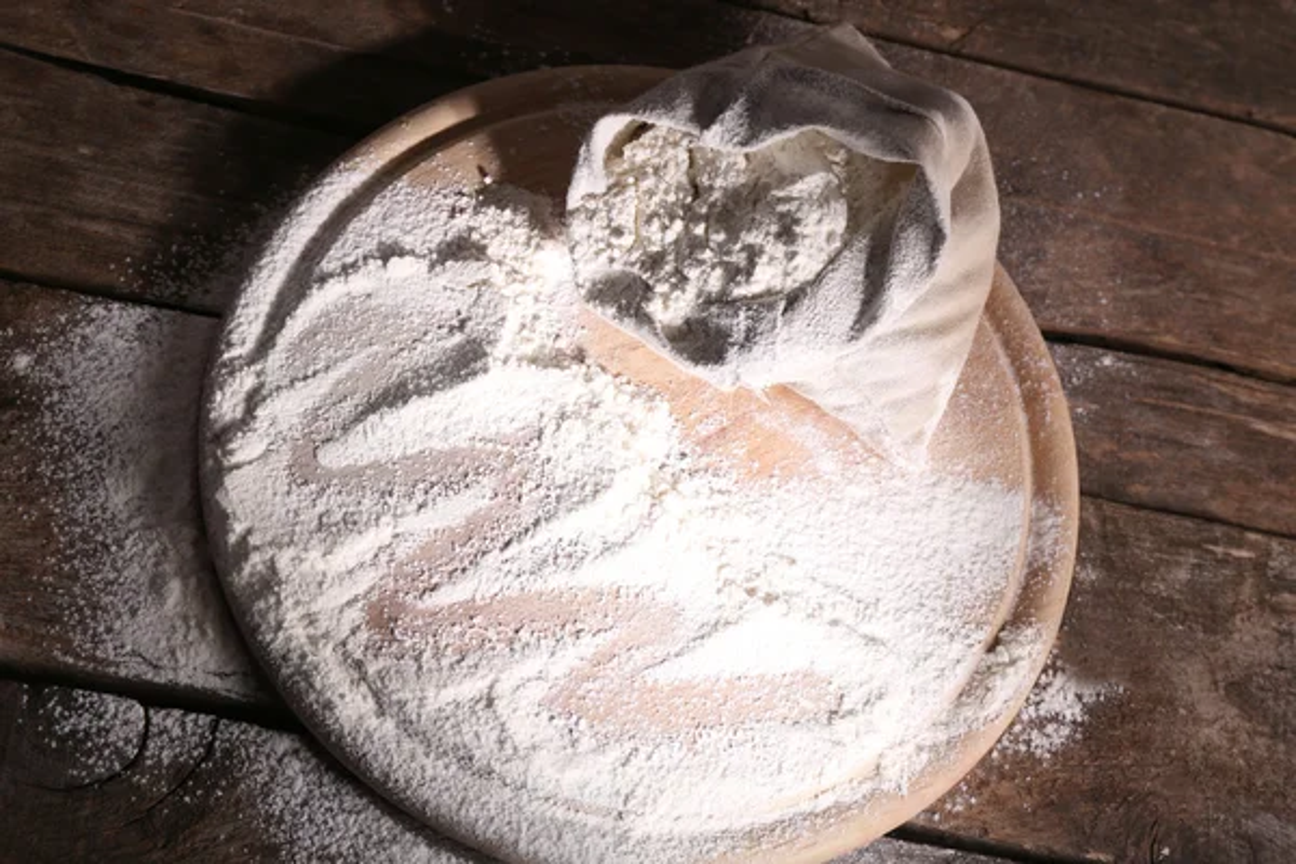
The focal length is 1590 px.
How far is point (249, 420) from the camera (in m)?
0.56
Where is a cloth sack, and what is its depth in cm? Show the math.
Position in the image: (880, 268)
Opposite edges: (737, 57), (936, 424)
Size in pixels = sqrt((936 - 737)^2 + (424 - 57)^2) = 417 px
Real size: about 14.0 cm
Depth = focal length * real size / size in pixels = 1590 * 14.0 / 417 = 53.4 cm
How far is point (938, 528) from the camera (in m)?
0.58
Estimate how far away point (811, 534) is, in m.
0.57
